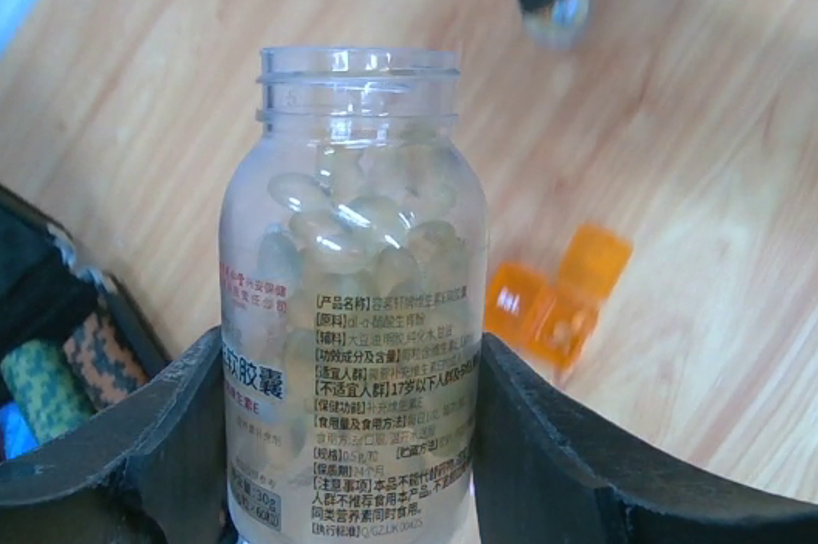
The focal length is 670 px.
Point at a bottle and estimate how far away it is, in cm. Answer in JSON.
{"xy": [351, 231], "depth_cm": 10.6}
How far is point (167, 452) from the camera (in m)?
0.086
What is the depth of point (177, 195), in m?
0.464
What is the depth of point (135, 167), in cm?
48.0
